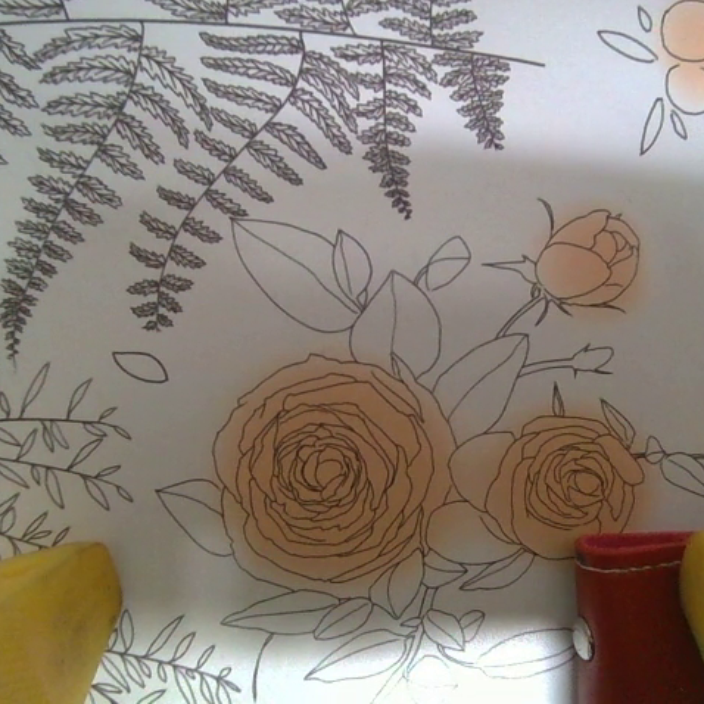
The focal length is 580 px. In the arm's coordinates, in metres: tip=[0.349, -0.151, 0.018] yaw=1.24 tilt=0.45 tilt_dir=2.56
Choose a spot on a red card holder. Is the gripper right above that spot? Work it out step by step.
Red card holder: at (636, 648)
Spot straight below the gripper: (392, 550)
Offset right in the image ≈ 0.040 m
Offset up in the image ≈ -0.015 m
Image right, in the arm's axes = (cos(yaw), sin(yaw)) = (cos(1.24), sin(1.24)) = (0.325, 0.946)
Image up, in the arm's axes = (-sin(yaw), cos(yaw)) = (-0.946, 0.325)
Move = offset right × image right + offset up × image up = 0.040 × (0.325, 0.946) + (-0.015) × (-0.946, 0.325) = (0.027, 0.033) m
New position = tip + move = (0.349, -0.151) + (0.027, 0.033) = (0.376, -0.118) m
Distance to move = √(0.027² + 0.033²) = 0.043 m
Lined up (within 0.02 m)? 0.043 ≥ 0.02, so no
